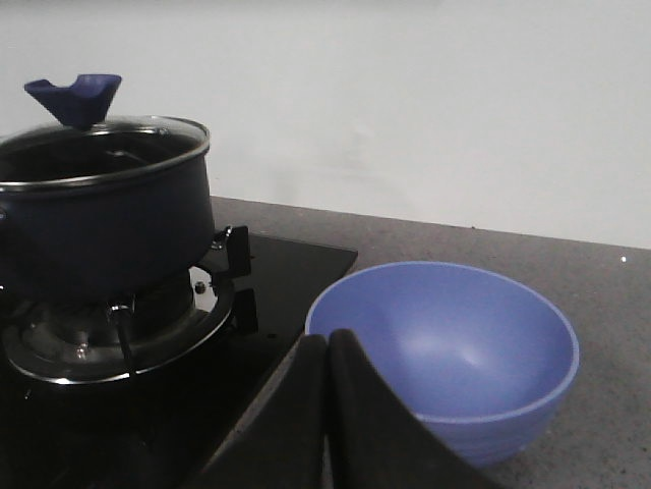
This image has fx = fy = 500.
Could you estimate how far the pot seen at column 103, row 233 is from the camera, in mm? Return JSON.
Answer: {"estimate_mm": 311}
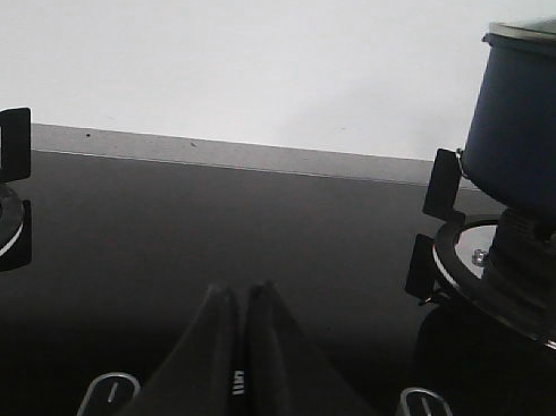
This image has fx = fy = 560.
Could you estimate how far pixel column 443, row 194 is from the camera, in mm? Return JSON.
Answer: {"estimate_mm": 405}
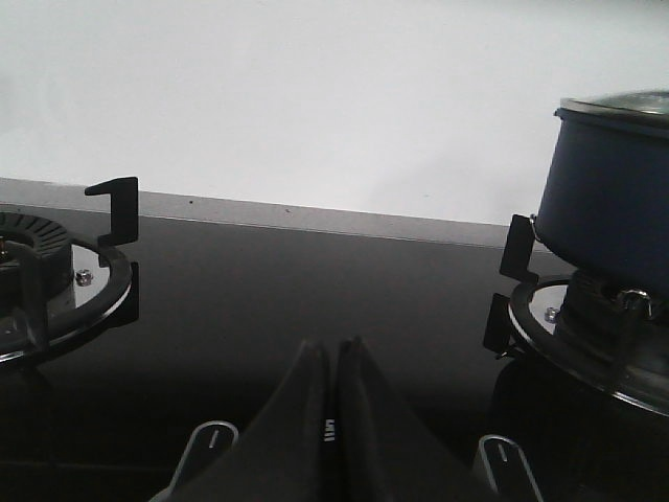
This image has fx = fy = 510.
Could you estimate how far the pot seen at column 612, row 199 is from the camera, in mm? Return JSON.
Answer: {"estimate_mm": 276}
